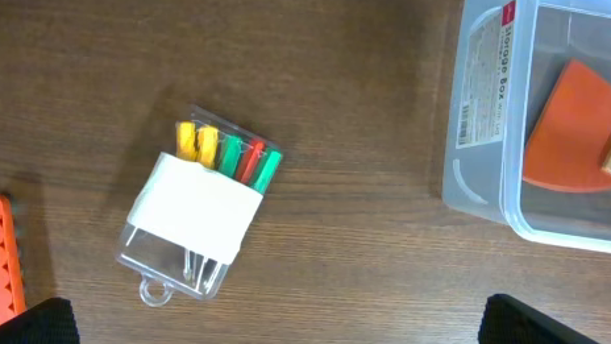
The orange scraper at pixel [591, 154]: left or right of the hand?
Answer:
right
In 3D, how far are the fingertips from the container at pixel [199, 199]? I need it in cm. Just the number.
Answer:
17.8
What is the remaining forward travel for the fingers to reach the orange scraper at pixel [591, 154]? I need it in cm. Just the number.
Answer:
21.4
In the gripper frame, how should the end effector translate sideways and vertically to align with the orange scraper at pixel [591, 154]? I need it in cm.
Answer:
right by 22.8 and down by 5.6
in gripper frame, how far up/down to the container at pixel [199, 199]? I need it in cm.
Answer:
down by 6.2
